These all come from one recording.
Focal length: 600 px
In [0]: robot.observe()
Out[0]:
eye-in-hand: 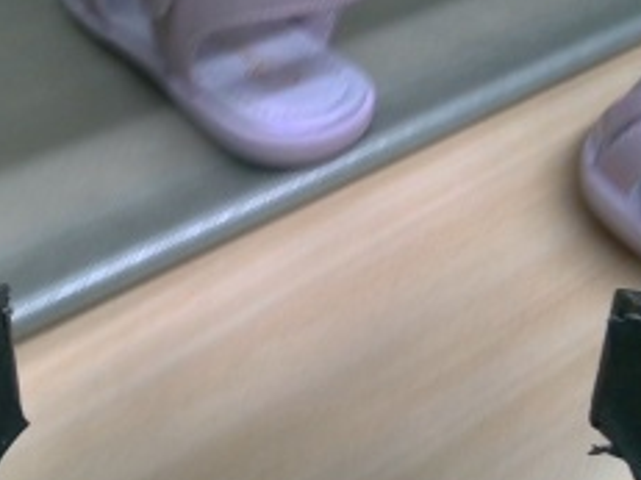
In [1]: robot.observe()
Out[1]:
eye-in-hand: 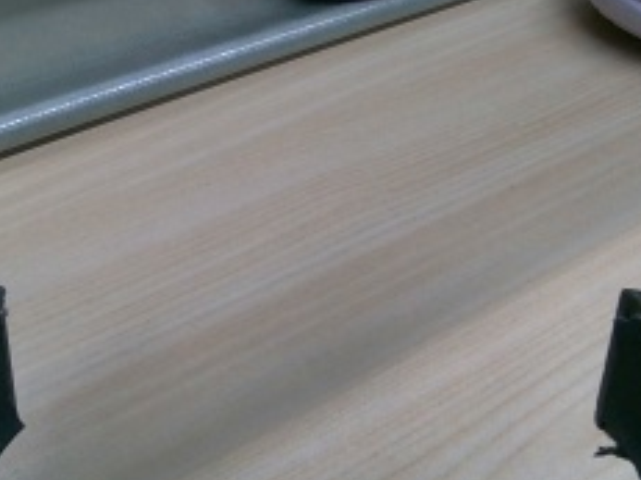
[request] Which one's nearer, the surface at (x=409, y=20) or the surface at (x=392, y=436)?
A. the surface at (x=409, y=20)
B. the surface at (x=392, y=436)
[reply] B
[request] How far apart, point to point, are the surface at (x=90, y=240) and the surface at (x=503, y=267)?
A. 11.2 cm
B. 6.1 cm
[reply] A
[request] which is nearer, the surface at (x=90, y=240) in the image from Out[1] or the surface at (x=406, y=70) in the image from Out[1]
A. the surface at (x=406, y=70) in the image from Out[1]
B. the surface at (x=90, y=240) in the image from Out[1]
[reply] B
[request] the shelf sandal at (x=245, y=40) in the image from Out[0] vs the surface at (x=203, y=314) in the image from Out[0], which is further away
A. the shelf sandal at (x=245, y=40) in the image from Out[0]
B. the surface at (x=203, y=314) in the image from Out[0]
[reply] A
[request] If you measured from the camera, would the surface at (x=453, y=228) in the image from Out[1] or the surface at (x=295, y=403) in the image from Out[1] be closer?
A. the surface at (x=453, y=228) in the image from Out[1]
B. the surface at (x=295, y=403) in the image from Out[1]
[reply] B
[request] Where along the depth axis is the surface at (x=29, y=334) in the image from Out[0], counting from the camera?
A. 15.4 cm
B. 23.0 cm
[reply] A
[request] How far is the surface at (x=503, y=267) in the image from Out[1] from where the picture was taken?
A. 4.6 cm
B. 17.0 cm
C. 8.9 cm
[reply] B
